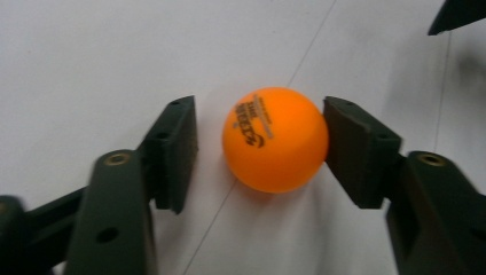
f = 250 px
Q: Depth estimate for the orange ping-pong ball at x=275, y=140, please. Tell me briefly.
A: Estimated at 0.079 m.
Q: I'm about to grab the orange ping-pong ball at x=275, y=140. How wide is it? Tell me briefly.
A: I'd estimate 0.036 m.
